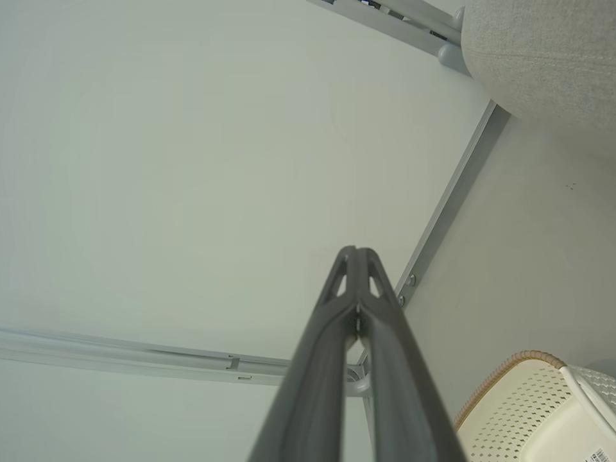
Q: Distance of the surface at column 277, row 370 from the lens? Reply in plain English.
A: Its depth is about 88.2cm.
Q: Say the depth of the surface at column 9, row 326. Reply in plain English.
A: Close to 90.3cm.
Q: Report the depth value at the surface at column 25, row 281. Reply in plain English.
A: Somewhere near 83.3cm.
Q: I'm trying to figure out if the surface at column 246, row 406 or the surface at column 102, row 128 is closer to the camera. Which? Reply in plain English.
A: The surface at column 102, row 128 sits closer.
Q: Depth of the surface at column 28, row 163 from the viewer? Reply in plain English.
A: That's 68.2cm.
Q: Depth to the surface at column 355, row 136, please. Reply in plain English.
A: Roughly 65.7cm.
